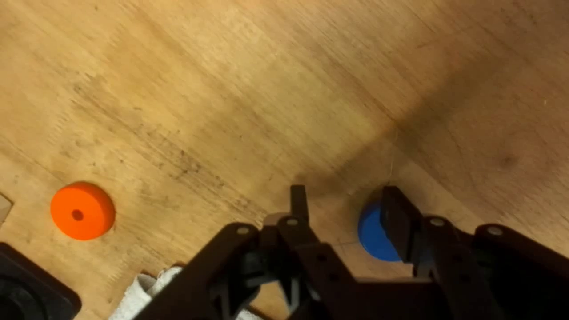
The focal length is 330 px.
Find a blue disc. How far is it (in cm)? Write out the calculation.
Position in the image: (374, 240)
Edges: (364, 209), (384, 260)
Span in pixels = √((384 − 364)² + (260 − 209)²) = 55 px
True span ≈ 3.1 cm
Distance from the camera = focal length × true span / span in pixels = 330 × 3.1 / 55 = 18.6 cm
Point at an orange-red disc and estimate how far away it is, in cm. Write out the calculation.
Position in the image: (82, 207)
Edges: (54, 222), (110, 200)
Span in pixels = √((110 − 54)² + (222 − 200)²) = 60 px
True span ≈ 3.7 cm
Distance from the camera = focal length × true span / span in pixels = 330 × 3.7 / 60 = 20.4 cm
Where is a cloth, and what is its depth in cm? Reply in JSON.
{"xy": [147, 286], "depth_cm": 21.7}
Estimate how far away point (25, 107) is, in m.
0.196
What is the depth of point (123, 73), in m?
0.184
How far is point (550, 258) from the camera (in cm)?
10.5
